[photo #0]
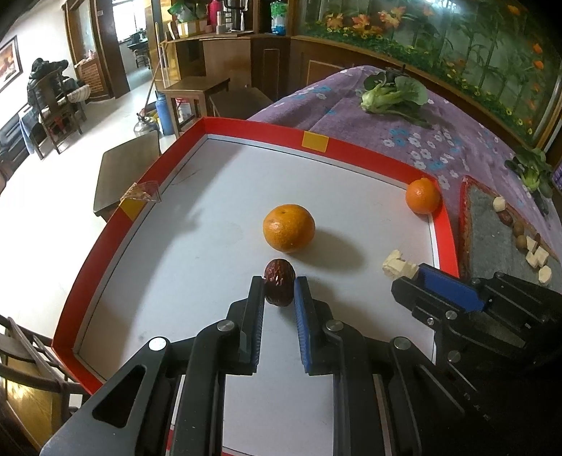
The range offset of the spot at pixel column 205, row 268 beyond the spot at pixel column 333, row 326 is 6.5 cm.
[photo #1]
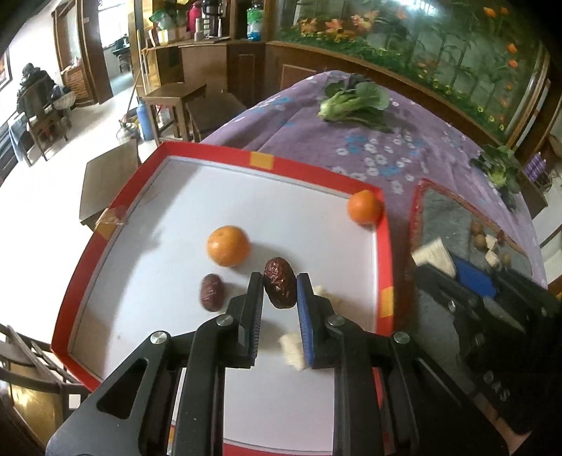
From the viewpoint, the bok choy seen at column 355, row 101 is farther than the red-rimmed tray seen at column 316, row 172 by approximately 12.7 cm.
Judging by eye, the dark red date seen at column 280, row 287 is 11.8 cm from the camera.
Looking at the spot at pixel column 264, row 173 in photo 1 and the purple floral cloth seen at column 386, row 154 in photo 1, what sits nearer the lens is the spot at pixel column 264, row 173 in photo 1.
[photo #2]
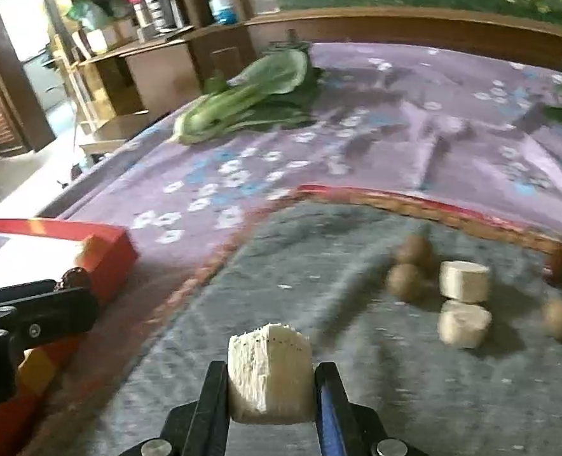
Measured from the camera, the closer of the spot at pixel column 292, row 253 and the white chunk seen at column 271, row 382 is the white chunk seen at column 271, row 382.
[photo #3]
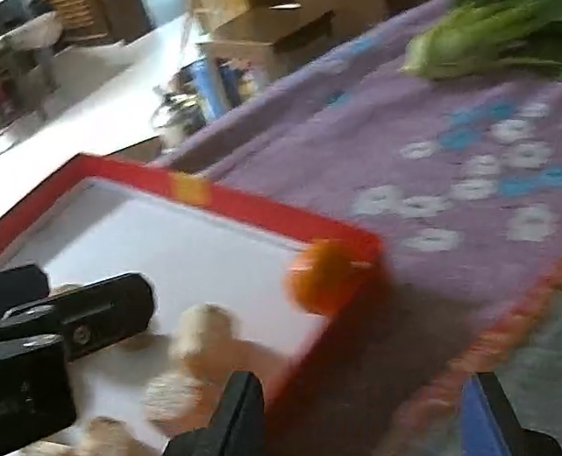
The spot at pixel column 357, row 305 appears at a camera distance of 23.2 cm.
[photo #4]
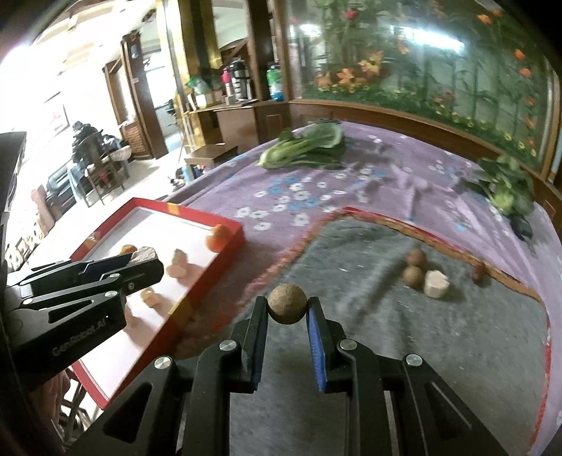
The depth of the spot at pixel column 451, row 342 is 14.9 cm.
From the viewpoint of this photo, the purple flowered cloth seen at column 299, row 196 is 33.9 cm away.
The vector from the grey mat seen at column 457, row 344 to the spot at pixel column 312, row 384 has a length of 14.8 cm.
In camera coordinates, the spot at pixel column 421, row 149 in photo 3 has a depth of 33.5 cm.
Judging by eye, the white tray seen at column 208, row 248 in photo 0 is 15.2 cm from the camera.
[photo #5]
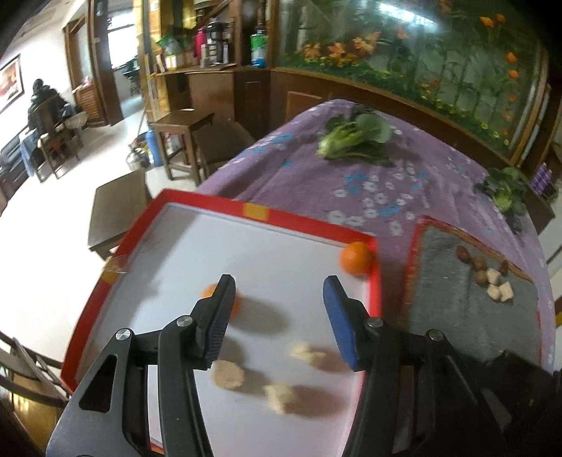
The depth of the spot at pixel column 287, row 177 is 33.0 cm.
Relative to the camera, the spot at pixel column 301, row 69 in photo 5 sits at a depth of 110.2 cm.
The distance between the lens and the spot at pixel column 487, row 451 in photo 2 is 14.2 cm.
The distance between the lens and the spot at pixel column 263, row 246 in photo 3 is 29.1 cm.
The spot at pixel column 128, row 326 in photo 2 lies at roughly 24.8 cm from the camera.
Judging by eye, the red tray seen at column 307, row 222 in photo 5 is 23.0 cm from the camera.
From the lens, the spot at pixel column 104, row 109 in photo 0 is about 199.6 cm away.
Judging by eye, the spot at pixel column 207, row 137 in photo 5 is 102.3 cm from the camera.
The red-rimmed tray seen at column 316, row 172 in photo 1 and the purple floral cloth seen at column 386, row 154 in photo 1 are 18.8 cm apart.
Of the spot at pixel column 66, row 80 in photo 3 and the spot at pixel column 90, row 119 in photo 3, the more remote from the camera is the spot at pixel column 66, row 80 in photo 3.
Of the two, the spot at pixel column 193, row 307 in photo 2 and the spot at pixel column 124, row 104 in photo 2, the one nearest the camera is the spot at pixel column 193, row 307 in photo 2.
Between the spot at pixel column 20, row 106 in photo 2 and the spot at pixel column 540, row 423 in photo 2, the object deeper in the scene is the spot at pixel column 20, row 106 in photo 2.
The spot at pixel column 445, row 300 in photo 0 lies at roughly 9.2 cm from the camera.
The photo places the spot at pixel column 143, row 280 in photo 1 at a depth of 15.5 cm.
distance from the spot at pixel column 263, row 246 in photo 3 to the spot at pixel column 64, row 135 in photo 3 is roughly 264.9 cm
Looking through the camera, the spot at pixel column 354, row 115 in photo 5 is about 41.6 cm away.
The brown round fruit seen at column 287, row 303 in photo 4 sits 11.1 cm from the camera.
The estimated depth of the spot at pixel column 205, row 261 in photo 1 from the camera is 17.3 cm.
